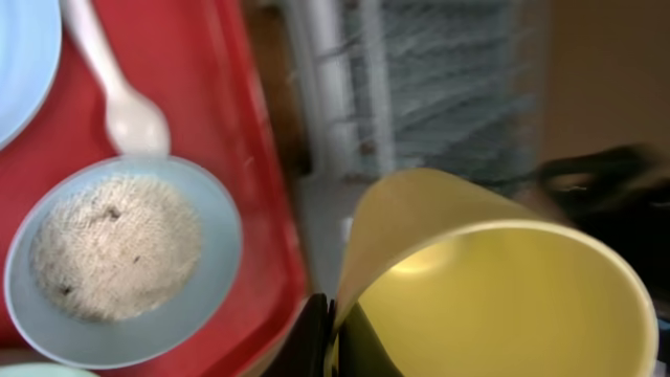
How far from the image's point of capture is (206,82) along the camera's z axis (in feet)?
0.813

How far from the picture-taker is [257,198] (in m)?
0.293

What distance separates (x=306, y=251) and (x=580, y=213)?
0.776ft

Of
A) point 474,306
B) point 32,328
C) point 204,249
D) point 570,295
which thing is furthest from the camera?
point 204,249

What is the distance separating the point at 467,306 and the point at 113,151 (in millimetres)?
214

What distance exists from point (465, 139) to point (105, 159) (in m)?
0.483

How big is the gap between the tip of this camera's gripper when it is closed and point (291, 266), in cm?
23.9

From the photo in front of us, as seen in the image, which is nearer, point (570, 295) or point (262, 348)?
point (570, 295)

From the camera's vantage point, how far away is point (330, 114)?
11.07 inches

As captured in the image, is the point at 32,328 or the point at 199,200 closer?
the point at 32,328

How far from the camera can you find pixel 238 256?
23.5 cm

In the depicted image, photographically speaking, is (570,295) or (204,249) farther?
(204,249)

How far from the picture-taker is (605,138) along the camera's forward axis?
2.280ft

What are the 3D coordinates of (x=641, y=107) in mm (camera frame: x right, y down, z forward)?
(586, -158, 647)

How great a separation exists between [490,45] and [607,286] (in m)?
0.579

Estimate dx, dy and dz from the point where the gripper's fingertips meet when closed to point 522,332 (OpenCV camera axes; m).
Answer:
(0.059, 0.011, 0.010)

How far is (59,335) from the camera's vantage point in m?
0.176

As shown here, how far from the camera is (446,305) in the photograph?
129mm

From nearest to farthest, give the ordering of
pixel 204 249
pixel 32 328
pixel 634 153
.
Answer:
pixel 32 328 → pixel 634 153 → pixel 204 249

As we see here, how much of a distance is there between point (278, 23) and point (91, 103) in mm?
156

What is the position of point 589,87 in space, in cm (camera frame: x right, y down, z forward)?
(51.6, -20.8, 68.5)

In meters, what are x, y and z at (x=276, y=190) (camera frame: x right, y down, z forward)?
(-0.052, 0.000, 0.299)

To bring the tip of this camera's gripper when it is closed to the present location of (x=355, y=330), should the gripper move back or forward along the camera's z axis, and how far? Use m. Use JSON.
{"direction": "back", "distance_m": 0.026}

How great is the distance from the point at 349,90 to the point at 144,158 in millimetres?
155

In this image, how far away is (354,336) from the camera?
0.219 ft

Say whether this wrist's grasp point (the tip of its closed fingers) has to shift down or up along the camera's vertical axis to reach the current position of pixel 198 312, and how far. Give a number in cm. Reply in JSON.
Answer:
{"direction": "down", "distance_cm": 4.8}

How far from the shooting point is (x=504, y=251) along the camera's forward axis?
4.67 inches
